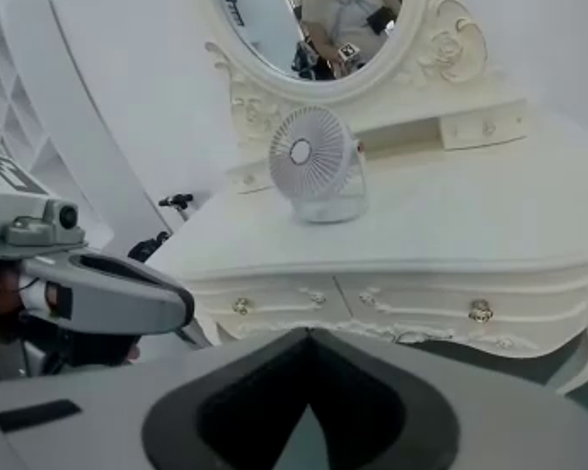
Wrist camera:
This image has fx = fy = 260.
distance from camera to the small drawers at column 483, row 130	38.0 centimetres
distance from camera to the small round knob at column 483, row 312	27.7 centimetres
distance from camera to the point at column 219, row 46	56.0 centimetres
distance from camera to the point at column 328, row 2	45.4 centimetres
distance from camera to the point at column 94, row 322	12.6 centimetres
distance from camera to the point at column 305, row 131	36.2 centimetres
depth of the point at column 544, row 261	20.2 centimetres
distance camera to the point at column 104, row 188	100.3 centimetres
